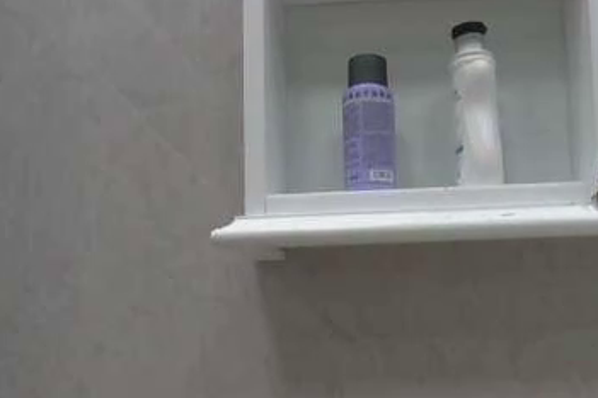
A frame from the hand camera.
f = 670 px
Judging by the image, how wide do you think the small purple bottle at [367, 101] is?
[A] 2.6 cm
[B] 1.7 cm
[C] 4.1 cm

C

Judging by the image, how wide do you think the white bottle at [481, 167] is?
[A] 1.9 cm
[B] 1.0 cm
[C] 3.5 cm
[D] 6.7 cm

C

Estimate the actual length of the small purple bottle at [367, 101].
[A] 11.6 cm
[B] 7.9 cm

A

